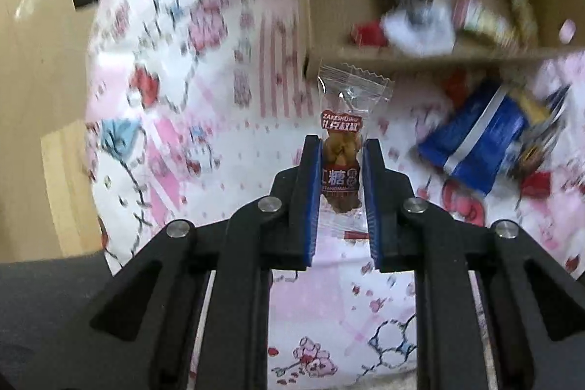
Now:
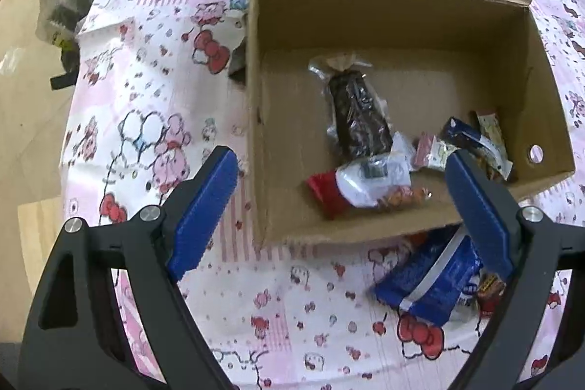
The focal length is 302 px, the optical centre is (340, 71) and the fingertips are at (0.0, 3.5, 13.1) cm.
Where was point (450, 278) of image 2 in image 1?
[494, 136]
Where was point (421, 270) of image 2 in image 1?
[464, 127]
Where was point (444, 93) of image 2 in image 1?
out of view
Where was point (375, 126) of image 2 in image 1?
out of view
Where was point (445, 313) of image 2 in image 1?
[489, 179]
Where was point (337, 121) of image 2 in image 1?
out of view
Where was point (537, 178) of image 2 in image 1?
[569, 46]
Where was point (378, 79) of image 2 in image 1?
out of view
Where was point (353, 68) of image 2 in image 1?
out of view
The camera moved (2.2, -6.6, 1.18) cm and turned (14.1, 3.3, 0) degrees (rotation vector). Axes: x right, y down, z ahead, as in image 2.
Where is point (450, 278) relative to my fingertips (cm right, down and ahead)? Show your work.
In image 1: (494, 136)
Lens distortion: too large to triangulate
Depth by eye ≈ 19.3 cm
Right of the camera ≈ 9.1 cm
Down from the camera ≈ 17.0 cm
Offset = (right, down, depth) - fingertips = (9.1, 17.0, 19.3) - (0.0, 3.5, 13.1) = (9.1, 13.5, 6.2) cm
Between the fingers? no
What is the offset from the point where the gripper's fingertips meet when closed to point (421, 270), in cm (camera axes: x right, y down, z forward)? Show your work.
In image 1: (464, 127)
Lens distortion: too large to triangulate
Depth by eye ≈ 20.5 cm
Right of the camera ≈ 6.7 cm
Down from the camera ≈ 16.6 cm
Offset = (right, down, depth) - fingertips = (6.7, 16.6, 20.5) - (0.0, 3.5, 13.1) = (6.7, 13.1, 7.4) cm
Between the fingers? no
